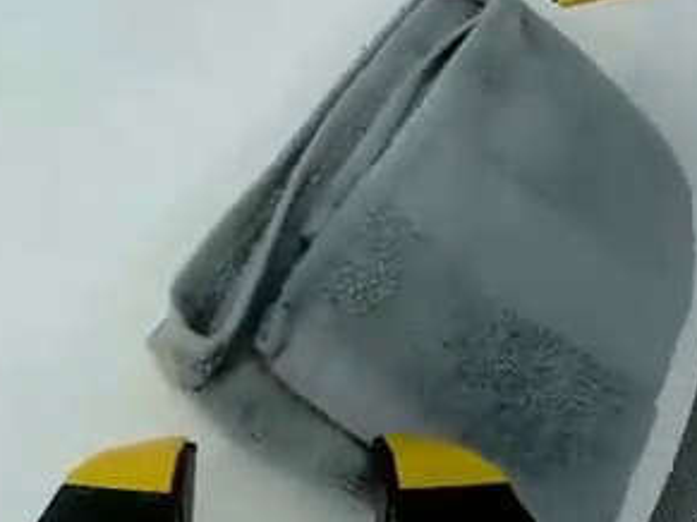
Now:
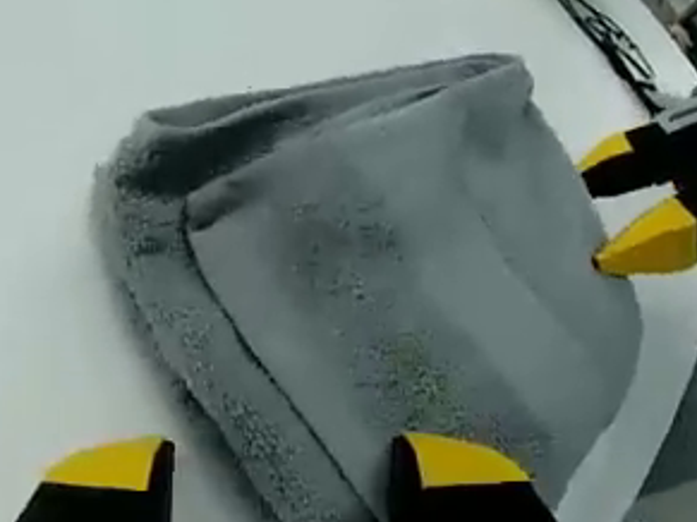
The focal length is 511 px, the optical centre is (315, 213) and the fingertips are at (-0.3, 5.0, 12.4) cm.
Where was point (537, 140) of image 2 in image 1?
[548, 54]
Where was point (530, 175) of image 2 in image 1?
[552, 98]
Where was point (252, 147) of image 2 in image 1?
[288, 250]
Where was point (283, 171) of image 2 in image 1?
[328, 261]
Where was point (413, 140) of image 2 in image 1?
[440, 142]
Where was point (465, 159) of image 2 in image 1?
[486, 120]
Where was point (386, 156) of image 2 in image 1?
[419, 178]
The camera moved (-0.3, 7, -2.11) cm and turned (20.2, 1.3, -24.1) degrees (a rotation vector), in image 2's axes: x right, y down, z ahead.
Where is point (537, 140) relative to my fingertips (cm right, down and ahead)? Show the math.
Same point in image 1: (548, 54)
Lens distortion: noticeable, but triangulation still works here
Without the rotation = (548, 54) rotated by (-20.2, -1.3, 24.1) degrees = (538, 338)
Parallax in y = 338 - 140 = 198 px
Pixels from centre = 338 - 213 = 125 px
Depth = (focal length * move down - pixels from centre * move ahead) / parallax = (511 * 7 - 125 * (-2.11)) / 198 = (3577 - (-263.75)) / 198 = 3840.75 / 198 = 19.4 cm
Right of the camera ~ 9.1 cm
Down from the camera ~ -3.0 cm
Offset = (right, down, depth) - fingertips = (9.1, -3.0, 19.4) - (-0.3, 5.0, 12.4) = (9.4, -8.0, 7.0) cm
If I closed now, would that point be between the fingertips? no
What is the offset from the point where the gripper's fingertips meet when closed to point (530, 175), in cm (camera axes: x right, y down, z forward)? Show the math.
Same point in image 1: (552, 98)
Lens distortion: noticeable, but triangulation still works here
Without the rotation = (552, 98) rotated by (-20.2, -1.3, 24.1) degrees = (531, 381)
Parallax in y = 381 - 175 = 206 px
Pixels from centre = 381 - 213 = 168 px
Depth = (focal length * move down - pixels from centre * move ahead) / parallax = (511 * 7 - 168 * (-2.11)) / 206 = (3577 - (-354.48)) / 206 = 3931.48 / 206 = 19.1 cm
Right of the camera ~ 8.6 cm
Down from the camera ~ -1.5 cm
Offset = (right, down, depth) - fingertips = (8.6, -1.5, 19.1) - (-0.3, 5.0, 12.4) = (8.9, -6.5, 6.7) cm
If I closed now, would that point be between the fingertips? no
